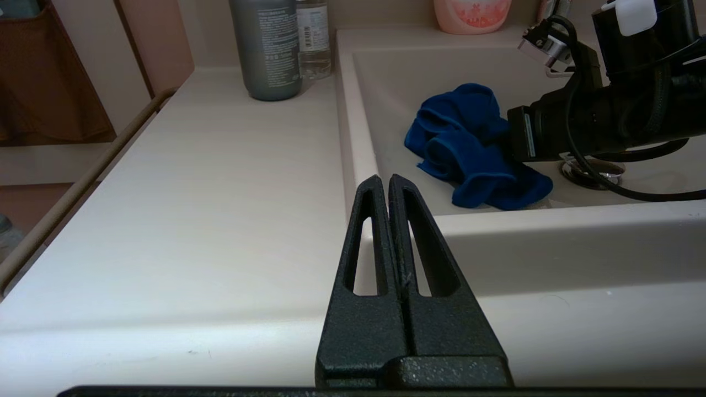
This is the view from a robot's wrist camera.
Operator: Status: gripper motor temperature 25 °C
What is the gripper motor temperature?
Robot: 25 °C.
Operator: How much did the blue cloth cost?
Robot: I can't tell its price from the photo.
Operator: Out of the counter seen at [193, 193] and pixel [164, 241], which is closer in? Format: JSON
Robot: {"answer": "pixel [164, 241]"}
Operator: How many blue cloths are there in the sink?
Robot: One.
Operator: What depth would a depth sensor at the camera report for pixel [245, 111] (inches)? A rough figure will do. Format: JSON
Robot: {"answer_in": 17}
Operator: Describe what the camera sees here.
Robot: A black two-fingered gripper points toward a white counter and a white sink basin. A crumpled blue cloth lies in the basin, with another black robot arm reaching in from the right. Bottles stand at the back of the counter, and something brown hangs at the left.
